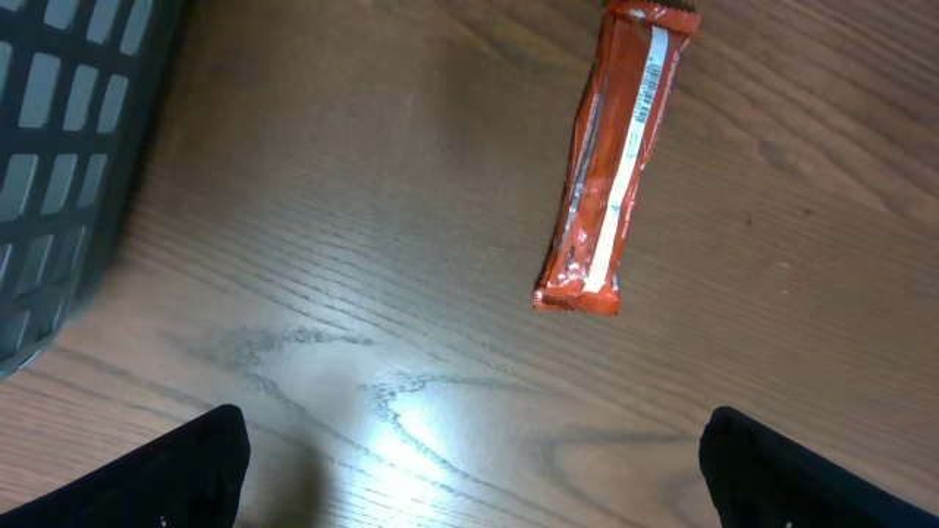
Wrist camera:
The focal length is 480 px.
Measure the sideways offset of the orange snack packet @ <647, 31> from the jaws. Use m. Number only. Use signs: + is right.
0.094
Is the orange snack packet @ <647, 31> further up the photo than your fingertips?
yes
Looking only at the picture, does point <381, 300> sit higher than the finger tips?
yes
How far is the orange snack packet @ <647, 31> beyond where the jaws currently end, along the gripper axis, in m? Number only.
0.211
